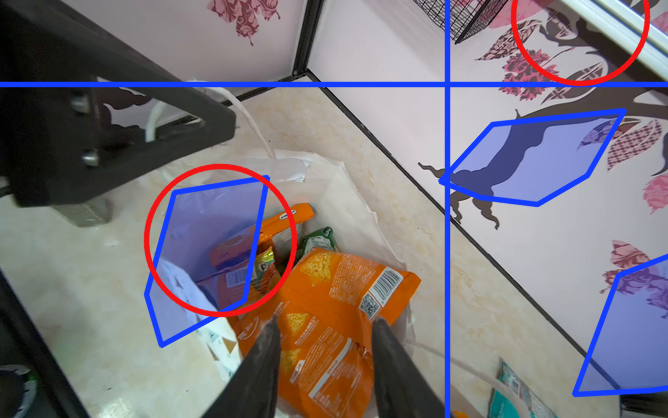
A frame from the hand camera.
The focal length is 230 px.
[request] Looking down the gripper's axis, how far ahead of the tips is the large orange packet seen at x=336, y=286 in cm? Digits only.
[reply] 10.0
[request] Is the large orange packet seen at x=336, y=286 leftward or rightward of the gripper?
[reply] right
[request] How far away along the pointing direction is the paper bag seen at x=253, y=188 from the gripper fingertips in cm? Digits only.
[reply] 18.4
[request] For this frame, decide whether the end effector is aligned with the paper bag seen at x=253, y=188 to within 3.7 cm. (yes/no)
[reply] No.
